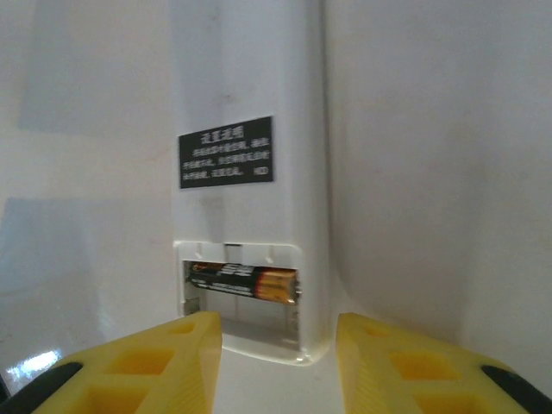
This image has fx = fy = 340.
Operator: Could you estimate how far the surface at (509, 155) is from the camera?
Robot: Around 7.5cm
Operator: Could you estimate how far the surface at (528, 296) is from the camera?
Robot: Around 7.4cm
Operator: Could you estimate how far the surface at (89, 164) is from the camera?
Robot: Around 17.6cm
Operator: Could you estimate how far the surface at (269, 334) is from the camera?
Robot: Around 9.9cm
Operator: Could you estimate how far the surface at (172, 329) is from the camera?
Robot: Around 7.8cm
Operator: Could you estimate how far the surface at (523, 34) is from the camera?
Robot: Around 7.3cm
